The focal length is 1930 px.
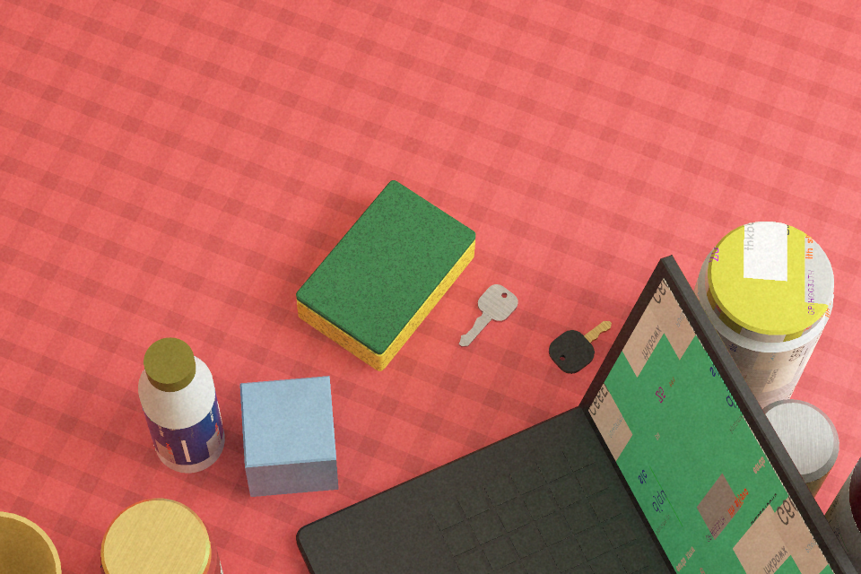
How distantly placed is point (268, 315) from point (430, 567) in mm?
211

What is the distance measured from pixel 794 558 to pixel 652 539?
170 mm

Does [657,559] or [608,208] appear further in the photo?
[608,208]

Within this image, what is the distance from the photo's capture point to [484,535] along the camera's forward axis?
1224 millimetres

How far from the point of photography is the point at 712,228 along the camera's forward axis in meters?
1.34

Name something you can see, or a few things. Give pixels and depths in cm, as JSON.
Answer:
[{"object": "bottle", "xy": [180, 406], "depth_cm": 116.3}, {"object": "jar", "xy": [768, 302], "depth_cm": 114.5}]

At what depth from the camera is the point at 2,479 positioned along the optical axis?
1.25m

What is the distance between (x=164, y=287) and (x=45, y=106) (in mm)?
170

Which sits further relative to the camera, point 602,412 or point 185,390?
point 602,412

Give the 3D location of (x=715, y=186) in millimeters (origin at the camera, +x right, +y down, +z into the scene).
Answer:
(200, -71, 1352)

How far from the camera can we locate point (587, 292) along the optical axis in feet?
4.31

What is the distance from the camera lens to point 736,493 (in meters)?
1.10

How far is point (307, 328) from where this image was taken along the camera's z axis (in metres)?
1.30

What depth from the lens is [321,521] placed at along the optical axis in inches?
48.31

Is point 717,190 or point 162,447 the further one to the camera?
point 717,190

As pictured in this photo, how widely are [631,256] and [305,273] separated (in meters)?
0.23

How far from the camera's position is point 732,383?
107.2 cm

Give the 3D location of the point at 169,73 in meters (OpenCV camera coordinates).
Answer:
(-0.187, -0.153, 1.384)
